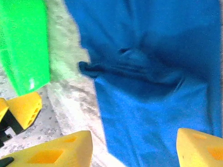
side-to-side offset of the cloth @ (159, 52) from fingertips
right: 3.0 centimeters
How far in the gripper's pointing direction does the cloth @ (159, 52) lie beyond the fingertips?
approximately 12.0 centimeters
